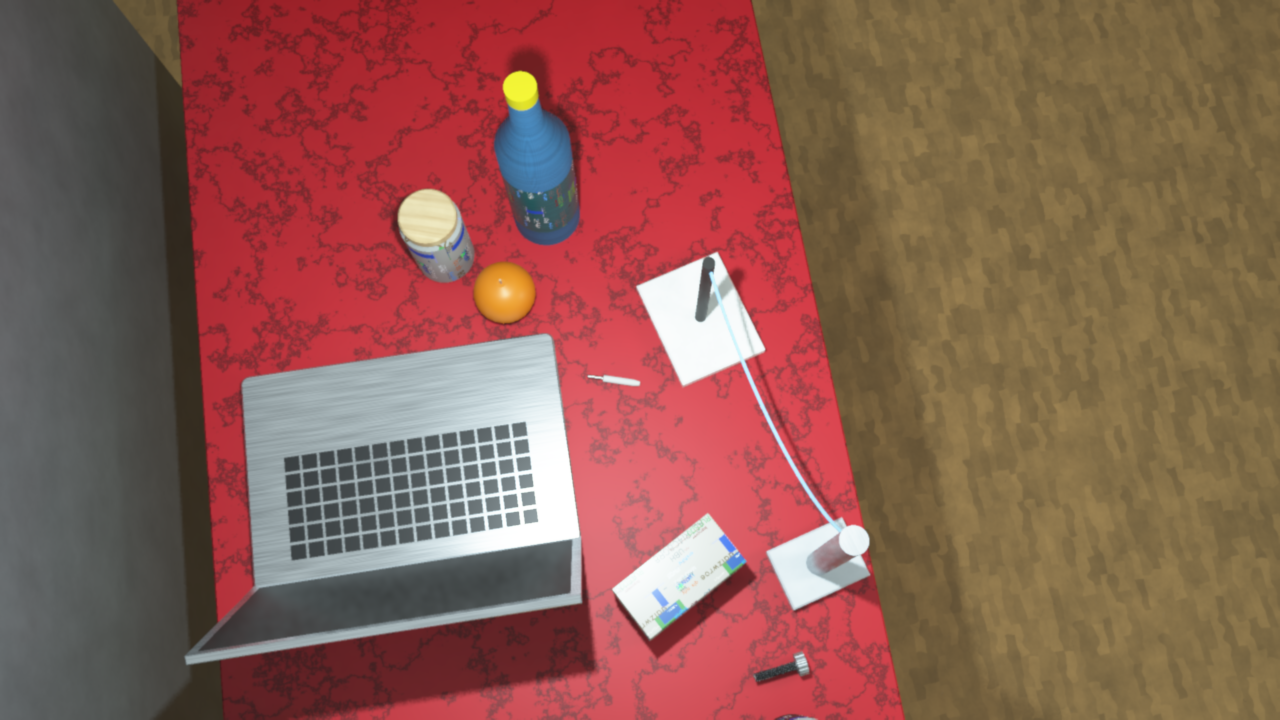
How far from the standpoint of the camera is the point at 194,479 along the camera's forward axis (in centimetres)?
151.5

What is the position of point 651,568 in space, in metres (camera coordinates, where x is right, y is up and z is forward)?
(0.012, -0.209, 1.157)

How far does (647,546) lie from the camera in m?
1.233

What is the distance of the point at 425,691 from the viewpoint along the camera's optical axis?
1194 millimetres

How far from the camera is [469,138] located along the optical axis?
1.358 meters

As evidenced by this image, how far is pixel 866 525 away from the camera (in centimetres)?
210.3

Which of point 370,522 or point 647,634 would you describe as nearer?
point 647,634

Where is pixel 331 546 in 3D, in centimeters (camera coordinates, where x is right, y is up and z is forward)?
(-32.6, -19.7, 122.1)

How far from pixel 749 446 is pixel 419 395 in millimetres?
365

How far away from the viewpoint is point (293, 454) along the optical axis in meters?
1.248

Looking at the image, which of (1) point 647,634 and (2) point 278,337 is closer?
(1) point 647,634

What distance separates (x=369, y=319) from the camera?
130.0 cm

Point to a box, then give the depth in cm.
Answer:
(678,576), 115.5 cm

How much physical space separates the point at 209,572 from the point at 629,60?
85.4cm

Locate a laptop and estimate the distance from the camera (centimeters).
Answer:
(404,496), 123.4 centimeters

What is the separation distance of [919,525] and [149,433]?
4.353ft

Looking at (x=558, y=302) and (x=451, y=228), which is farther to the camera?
(x=558, y=302)

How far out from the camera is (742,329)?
1.280 m

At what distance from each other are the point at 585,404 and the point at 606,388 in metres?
0.029
